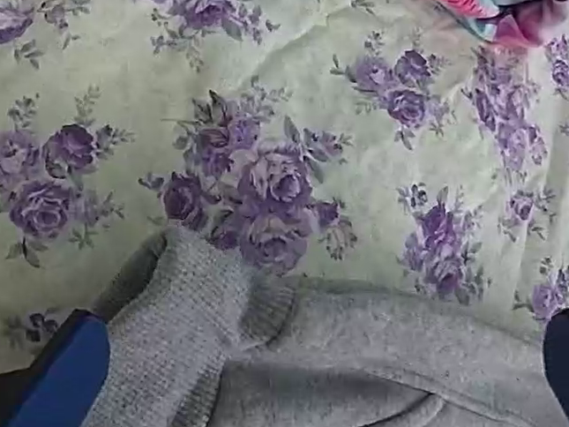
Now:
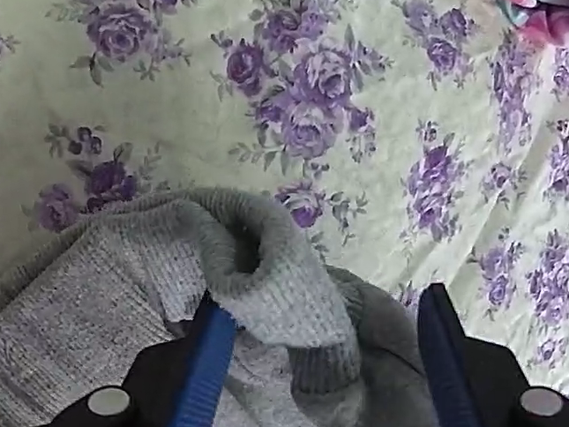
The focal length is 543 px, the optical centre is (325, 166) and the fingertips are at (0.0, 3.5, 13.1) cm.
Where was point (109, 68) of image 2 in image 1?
[44, 248]
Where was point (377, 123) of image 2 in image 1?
[349, 209]
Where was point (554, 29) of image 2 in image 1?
[526, 30]
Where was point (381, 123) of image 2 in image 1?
[355, 207]
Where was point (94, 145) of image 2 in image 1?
[51, 328]
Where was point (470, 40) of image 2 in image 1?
[436, 77]
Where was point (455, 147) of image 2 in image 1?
[454, 200]
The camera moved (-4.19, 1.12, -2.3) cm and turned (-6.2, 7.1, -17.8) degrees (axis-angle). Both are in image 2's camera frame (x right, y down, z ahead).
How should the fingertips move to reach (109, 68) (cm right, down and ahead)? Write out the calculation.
In image 1: (44, 248)
Lens distortion: too large to triangulate
Depth by eye ≈ 17.5 cm
Right of the camera ≈ -7.4 cm
Down from the camera ≈ -3.4 cm
Offset = (right, down, depth) - fingertips = (-7.4, -3.4, 17.5) - (0.0, 3.5, 13.1) = (-7.4, -6.9, 4.4) cm
Between the fingers? no
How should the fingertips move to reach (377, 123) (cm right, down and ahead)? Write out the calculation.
In image 1: (349, 209)
Lens distortion: small
With the camera's turn undone = (349, 209) rotated by (6.2, -7.1, 17.8) degrees = (277, 146)
Parallax in x = 277 - 377 = -100 px
Pixels from centre = 277 - 325 = -48 px
Depth = (focal length · move right - pixels from centre · move ahead) / parallax = (543 · (-4.19) - (-48) · (-2.3)) / (-100) = (-2275.17 - 110.4) / (-100) = -2385.57 / (-100) = 23.9 cm
Right of the camera = (x - centre x) · depth / focal length = (377 - 325) · 23.9 / 543 = 2.3 cm
Down from the camera = (y - centre y) · depth / focal length = (123 - 166) · 23.9 / 543 = -1.9 cm
Offset = (right, down, depth) - fingertips = (2.3, -1.9, 23.9) - (0.0, 3.5, 13.1) = (2.3, -5.4, 10.8) cm
Between the fingers? no
